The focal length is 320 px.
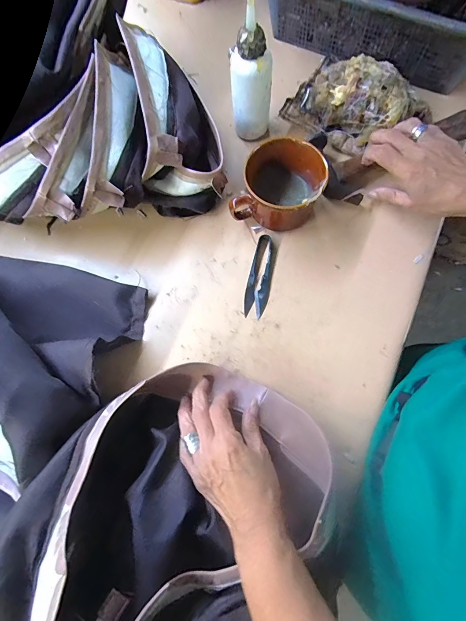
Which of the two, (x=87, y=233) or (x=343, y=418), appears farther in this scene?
(x=87, y=233)

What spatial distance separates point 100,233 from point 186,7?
0.39 metres

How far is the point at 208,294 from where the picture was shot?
0.37 m

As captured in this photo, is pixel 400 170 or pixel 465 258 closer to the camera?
pixel 400 170

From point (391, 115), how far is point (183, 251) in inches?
11.44

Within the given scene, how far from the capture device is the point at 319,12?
15.99 inches

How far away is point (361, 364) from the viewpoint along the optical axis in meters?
0.34

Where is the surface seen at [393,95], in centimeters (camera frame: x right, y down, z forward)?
(18.2, -24.5, 36.0)

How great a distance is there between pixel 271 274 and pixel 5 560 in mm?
344

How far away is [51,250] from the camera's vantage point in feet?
1.31

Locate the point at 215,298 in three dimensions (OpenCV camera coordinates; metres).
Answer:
(-0.021, -0.014, 0.370)

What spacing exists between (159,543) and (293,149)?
0.41 meters

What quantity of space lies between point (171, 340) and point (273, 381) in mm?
124

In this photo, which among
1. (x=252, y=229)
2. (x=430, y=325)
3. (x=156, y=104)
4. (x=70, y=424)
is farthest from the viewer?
(x=430, y=325)

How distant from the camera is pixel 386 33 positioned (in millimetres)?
386

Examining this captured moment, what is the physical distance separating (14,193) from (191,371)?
0.857 ft

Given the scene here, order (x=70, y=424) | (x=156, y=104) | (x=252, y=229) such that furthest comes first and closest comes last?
(x=252, y=229), (x=156, y=104), (x=70, y=424)

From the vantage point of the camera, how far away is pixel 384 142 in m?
0.34

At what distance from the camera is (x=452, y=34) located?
35.0 centimetres

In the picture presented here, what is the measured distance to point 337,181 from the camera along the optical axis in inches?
14.96

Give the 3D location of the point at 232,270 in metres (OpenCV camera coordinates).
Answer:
(-0.001, -0.048, 0.377)

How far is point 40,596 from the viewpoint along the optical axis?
234 millimetres
